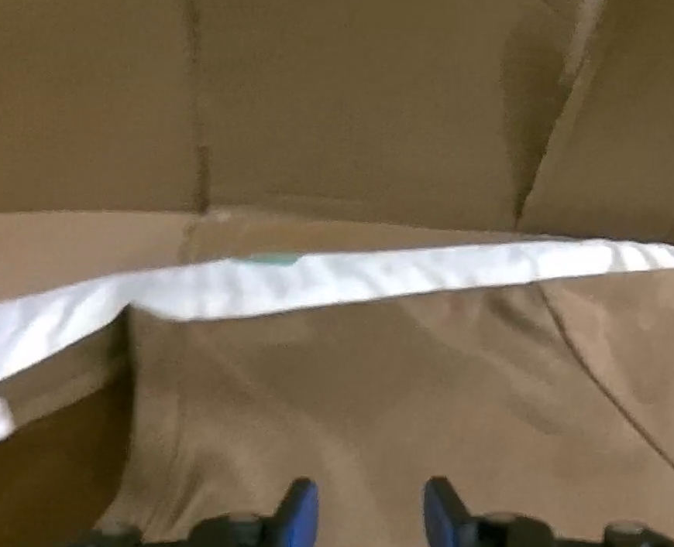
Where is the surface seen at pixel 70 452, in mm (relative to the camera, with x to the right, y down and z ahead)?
(-111, 71, 210)

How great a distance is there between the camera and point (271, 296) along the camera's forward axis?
0.29 meters

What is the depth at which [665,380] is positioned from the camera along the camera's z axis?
27.0 centimetres

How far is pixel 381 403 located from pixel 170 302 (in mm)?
116

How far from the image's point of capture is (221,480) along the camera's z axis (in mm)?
214

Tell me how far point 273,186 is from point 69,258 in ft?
0.45

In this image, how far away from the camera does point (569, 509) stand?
220 millimetres

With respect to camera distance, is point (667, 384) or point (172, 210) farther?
point (172, 210)

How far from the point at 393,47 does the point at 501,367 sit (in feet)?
0.59

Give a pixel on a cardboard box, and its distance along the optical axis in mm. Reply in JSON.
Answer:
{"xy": [297, 44], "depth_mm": 294}

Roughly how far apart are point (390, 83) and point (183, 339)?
17.9 cm

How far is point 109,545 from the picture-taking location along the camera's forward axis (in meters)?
0.08

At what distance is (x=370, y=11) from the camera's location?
281mm

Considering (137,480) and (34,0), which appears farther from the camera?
(34,0)

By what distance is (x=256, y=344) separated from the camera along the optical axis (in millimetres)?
254

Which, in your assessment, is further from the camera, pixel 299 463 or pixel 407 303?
pixel 407 303

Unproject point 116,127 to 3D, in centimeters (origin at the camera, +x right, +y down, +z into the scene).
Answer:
(-13.4, -9.1, 32.3)

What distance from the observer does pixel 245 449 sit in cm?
22.5
